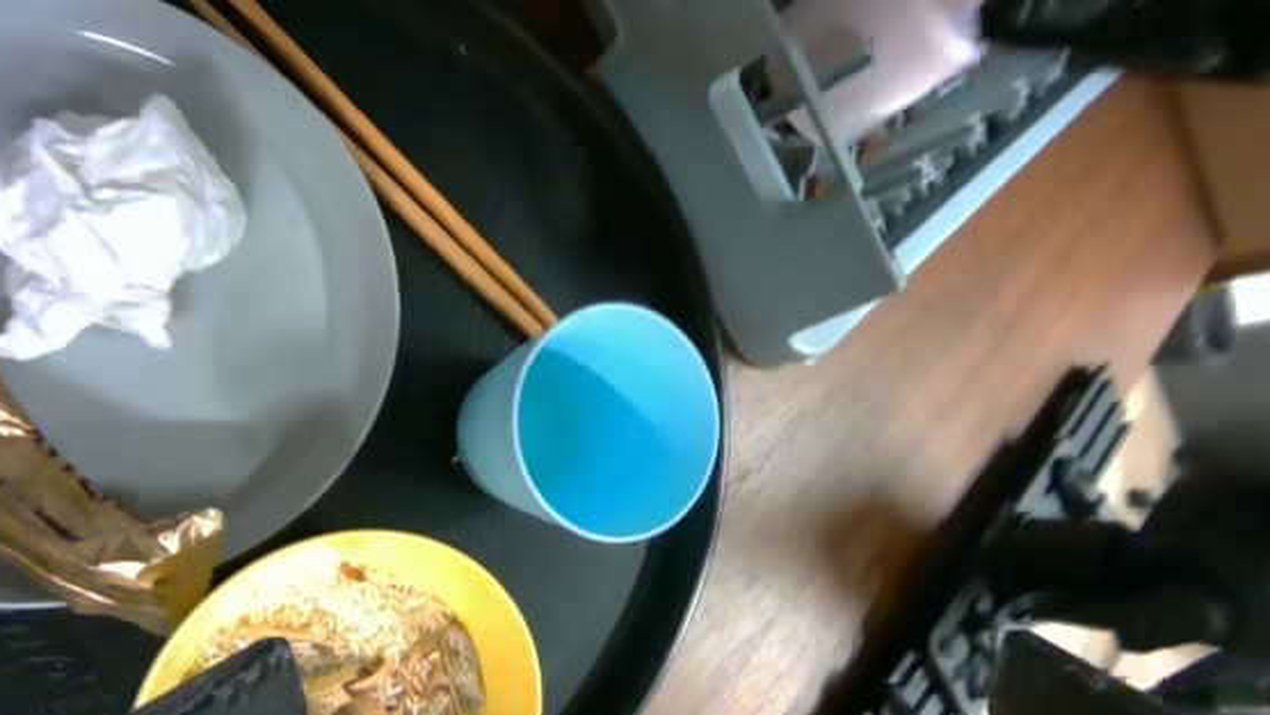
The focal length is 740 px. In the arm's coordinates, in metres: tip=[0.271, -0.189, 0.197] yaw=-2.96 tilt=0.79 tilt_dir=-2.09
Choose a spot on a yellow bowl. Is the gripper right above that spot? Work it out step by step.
Yellow bowl: at (414, 560)
Spot straight below the gripper: (352, 565)
Error right in the image ≈ 0.019 m
Error up in the image ≈ 0.002 m
Image right, in the arm's axes = (cos(yaw), sin(yaw)) = (cos(-2.96), sin(-2.96)) = (-0.984, -0.181)
Image up, in the arm's axes = (-sin(yaw), cos(yaw)) = (0.181, -0.984)
Move = error right × image right + error up × image up = 0.019 × (-0.984, -0.181) + 0.002 × (0.181, -0.984) = (-0.018, -0.005) m
Goal = tip + move = (0.271, -0.189) + (-0.018, -0.005) = (0.253, -0.194) m
Distance to move = √((-0.018)² + (-0.005)²) = 0.019 m
Lined up (within 0.02 m)? 0.019 < 0.02, so yes
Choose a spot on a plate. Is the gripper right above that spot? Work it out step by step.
Plate: at (222, 421)
Spot straight below the gripper: (352, 565)
Error right in the image ≈ -0.041 m
Error up in the image ≈ 0.048 m
Image right, in the arm's axes = (cos(yaw), sin(yaw)) = (cos(-2.96), sin(-2.96)) = (-0.984, -0.181)
Image up, in the arm's axes = (-sin(yaw), cos(yaw)) = (0.181, -0.984)
Move = error right × image right + error up × image up = -0.041 × (-0.984, -0.181) + 0.048 × (0.181, -0.984) = (0.049, -0.040) m
Goal = tip + move = (0.271, -0.189) + (0.049, -0.040) = (0.320, -0.229) m
Distance to move = √(0.049² + (-0.040)²) = 0.063 m
Lined up (within 0.02 m)? 0.063 ≥ 0.02, so no
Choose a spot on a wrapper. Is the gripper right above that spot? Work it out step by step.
Wrapper: at (126, 567)
Spot straight below the gripper: (352, 565)
Error right in the image ≈ -0.064 m
Error up in the image ≈ 0.003 m
Image right, in the arm's axes = (cos(yaw), sin(yaw)) = (cos(-2.96), sin(-2.96)) = (-0.984, -0.181)
Image up, in the arm's axes = (-sin(yaw), cos(yaw)) = (0.181, -0.984)
Move = error right × image right + error up × image up = -0.064 × (-0.984, -0.181) + 0.003 × (0.181, -0.984) = (0.064, 0.009) m
Goal = tip + move = (0.271, -0.189) + (0.064, 0.009) = (0.335, -0.180) m
Distance to move = √(0.064² + 0.009²) = 0.065 m
Lined up (within 0.02 m)? 0.065 ≥ 0.02, so no
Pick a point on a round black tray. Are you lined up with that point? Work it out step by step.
Round black tray: at (521, 140)
Spot straight below the gripper: (352, 565)
Error right in the image ≈ 0.066 m
Error up in the image ≈ 0.180 m
Image right, in the arm's axes = (cos(yaw), sin(yaw)) = (cos(-2.96), sin(-2.96)) = (-0.984, -0.181)
Image up, in the arm's axes = (-sin(yaw), cos(yaw)) = (0.181, -0.984)
Move = error right × image right + error up × image up = 0.066 × (-0.984, -0.181) + 0.180 × (0.181, -0.984) = (-0.032, -0.189) m
Goal = tip + move = (0.271, -0.189) + (-0.032, -0.189) = (0.239, -0.378) m
Distance to move = √((-0.032)² + (-0.189)²) = 0.192 m
Lined up (within 0.02 m)? 0.192 ≥ 0.02, so no
